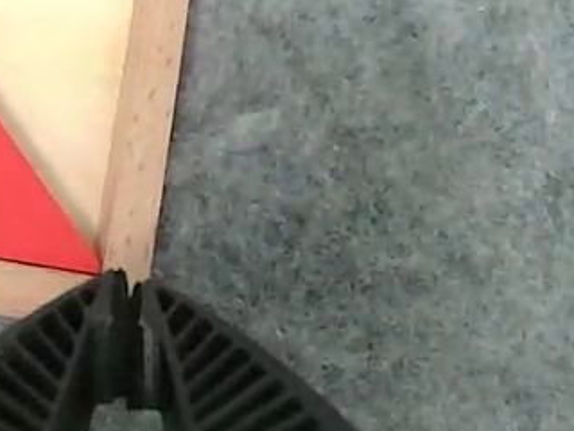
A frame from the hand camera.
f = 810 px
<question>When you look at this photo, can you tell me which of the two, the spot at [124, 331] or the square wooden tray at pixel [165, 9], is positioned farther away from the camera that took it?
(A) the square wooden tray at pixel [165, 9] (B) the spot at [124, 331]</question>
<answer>A</answer>
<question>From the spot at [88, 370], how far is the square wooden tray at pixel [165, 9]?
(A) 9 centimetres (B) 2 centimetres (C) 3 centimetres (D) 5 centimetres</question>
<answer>A</answer>
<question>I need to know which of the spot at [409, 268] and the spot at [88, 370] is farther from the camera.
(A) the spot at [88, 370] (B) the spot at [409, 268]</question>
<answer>B</answer>
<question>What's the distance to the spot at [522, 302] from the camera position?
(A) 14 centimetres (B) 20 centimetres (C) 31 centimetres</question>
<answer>B</answer>
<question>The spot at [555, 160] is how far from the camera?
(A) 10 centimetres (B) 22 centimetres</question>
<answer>B</answer>
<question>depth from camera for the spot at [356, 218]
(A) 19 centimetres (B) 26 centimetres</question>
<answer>A</answer>
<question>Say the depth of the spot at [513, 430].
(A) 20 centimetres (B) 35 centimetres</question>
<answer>A</answer>
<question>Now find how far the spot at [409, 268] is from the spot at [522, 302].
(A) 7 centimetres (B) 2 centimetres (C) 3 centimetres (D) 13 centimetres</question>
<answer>C</answer>
